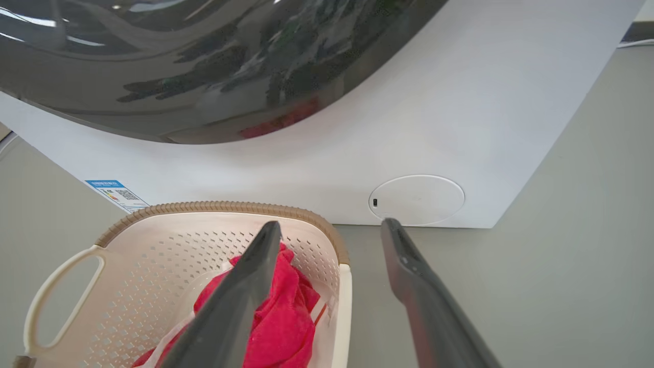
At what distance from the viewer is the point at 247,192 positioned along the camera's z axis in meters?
0.337

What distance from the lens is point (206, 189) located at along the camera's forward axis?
1.100ft

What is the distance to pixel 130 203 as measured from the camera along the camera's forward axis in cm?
37.0
